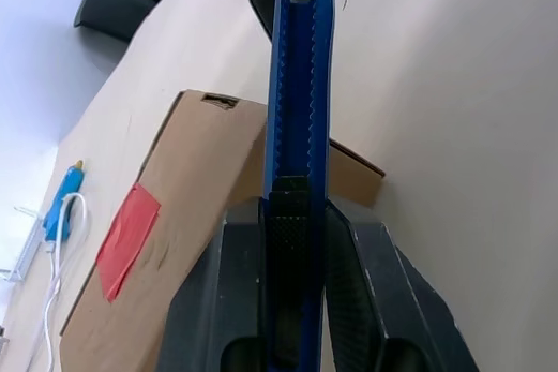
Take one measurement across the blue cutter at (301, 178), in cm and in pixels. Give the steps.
True span ≈ 1.4 cm
Endpoints: (265, 176), (326, 180)
Span in pixels = √((326 − 265)² + (180 − 176)²) = 61 px
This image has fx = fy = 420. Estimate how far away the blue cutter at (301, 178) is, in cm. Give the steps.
Distance = focal length × true span ÷ span in pixels = 420 × 1.4 ÷ 61 = 9.6 cm
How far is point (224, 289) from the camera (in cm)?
6.3
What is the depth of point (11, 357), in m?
0.562
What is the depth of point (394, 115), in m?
0.201
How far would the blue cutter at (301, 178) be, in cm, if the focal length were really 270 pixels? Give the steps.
Distance = focal length × true span ÷ span in pixels = 270 × 1.4 ÷ 61 = 6.2 cm
